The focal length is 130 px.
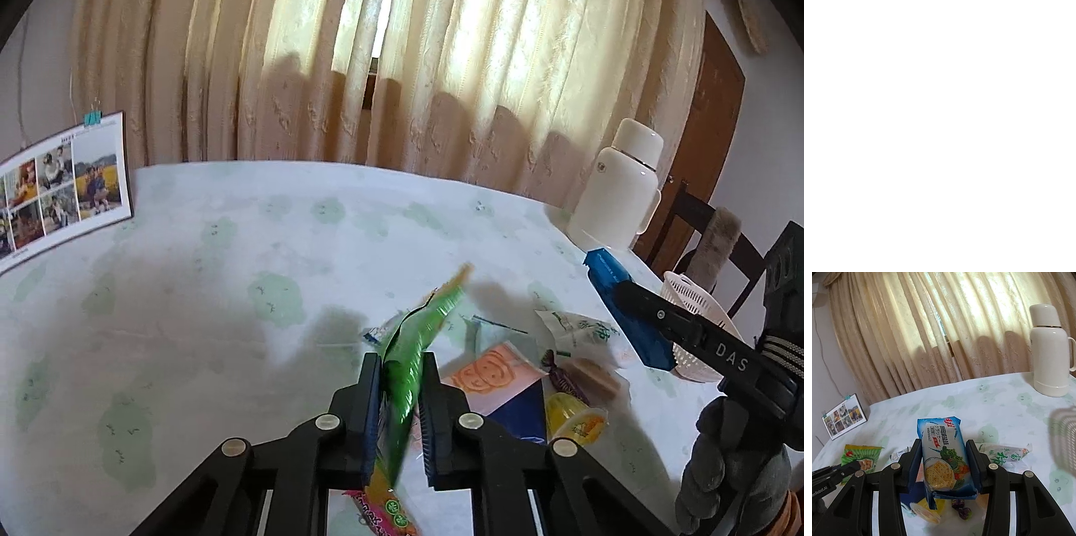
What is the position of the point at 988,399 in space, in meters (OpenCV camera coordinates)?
(0.122, -0.013, 0.331)

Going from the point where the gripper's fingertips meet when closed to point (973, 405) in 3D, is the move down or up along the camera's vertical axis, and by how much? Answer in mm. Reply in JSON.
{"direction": "up", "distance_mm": 38}

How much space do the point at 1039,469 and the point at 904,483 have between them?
0.594ft

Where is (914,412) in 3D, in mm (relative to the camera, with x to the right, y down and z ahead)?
(-99, 27, 407)

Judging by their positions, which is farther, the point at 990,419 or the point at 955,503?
the point at 990,419

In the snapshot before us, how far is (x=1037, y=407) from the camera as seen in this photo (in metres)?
0.23

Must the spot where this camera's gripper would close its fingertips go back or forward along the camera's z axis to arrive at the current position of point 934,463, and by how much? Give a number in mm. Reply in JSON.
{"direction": "back", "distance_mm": 35}

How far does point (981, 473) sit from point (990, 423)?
197mm

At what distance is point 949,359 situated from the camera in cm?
80.2

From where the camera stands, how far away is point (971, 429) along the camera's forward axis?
0.838 ft

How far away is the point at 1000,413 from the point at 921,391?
0.998 ft

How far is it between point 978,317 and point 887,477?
90.4 cm

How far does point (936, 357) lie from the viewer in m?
0.82

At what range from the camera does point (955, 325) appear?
645 millimetres

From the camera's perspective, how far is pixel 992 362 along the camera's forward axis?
79.8 cm

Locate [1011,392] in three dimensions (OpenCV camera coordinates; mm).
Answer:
(193, -36, 323)

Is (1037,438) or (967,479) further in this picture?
(1037,438)

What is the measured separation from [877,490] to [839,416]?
619 millimetres

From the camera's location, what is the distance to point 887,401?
1.719 feet

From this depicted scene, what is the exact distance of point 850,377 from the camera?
102.5cm

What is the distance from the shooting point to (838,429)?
46.1 centimetres

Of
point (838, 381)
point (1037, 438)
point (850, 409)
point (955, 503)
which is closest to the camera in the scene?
point (955, 503)

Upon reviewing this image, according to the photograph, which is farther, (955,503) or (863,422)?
(863,422)

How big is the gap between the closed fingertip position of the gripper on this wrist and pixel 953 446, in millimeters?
22

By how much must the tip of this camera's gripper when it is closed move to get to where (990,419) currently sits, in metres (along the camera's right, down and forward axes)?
(0.102, -0.008, 0.135)

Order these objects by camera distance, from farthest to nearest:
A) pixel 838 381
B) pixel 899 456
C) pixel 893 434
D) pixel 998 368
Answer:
pixel 838 381, pixel 998 368, pixel 893 434, pixel 899 456

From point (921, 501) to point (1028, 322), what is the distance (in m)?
0.94
